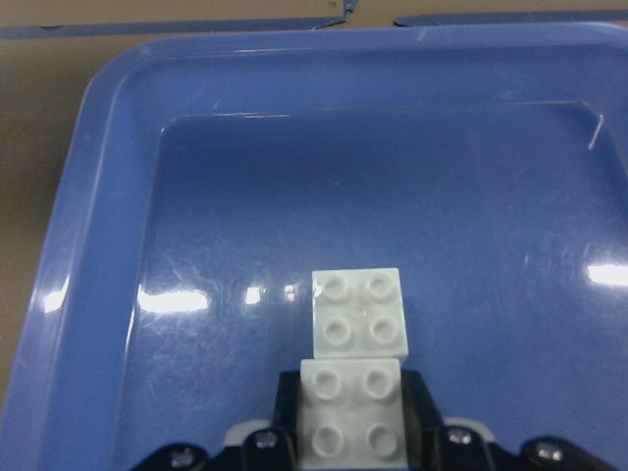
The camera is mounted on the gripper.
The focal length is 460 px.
**Give me the range from the camera to point (x=357, y=319). Measure in centimeters. Round it. Answer in JSON.**
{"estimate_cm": 16}

**Any idea how far the held block located at (x=352, y=413) is from the free block located at (x=358, y=310), in centimeters? Round it. Answer in JSON.**
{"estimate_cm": 3}

**Tell me if point (x=23, y=339) is beyond 32 centimetres from the camera. Answer in JSON.**
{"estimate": false}

**How far away does the held block located at (x=352, y=413) sit from the point where this was shot, in centimeters? Round it. Answer in JSON.**
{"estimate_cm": 14}

**How much further from the camera does point (x=161, y=33) appear to be than the free block located at (x=358, y=310), in centimeters? Round it. Answer in JSON.**
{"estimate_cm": 10}

